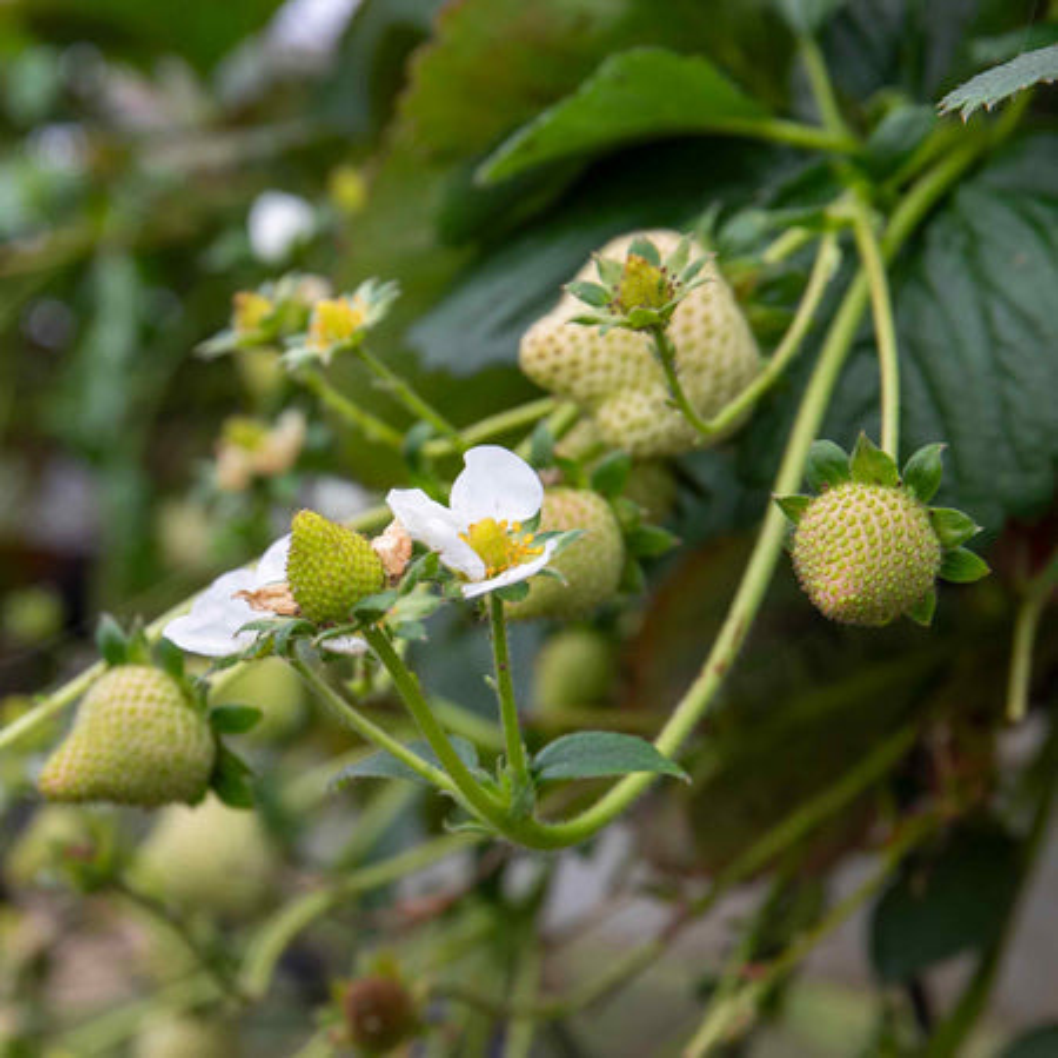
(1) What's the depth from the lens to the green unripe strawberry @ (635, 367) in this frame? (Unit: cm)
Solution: Around 30cm.
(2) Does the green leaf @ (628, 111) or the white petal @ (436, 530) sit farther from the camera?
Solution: The green leaf.
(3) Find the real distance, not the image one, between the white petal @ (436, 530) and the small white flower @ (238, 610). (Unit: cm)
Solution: Around 3cm.
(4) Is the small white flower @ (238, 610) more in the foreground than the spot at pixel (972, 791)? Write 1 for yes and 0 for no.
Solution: 1
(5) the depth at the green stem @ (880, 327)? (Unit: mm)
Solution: Around 300mm.
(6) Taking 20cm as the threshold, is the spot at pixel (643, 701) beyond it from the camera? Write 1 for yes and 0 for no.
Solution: 1
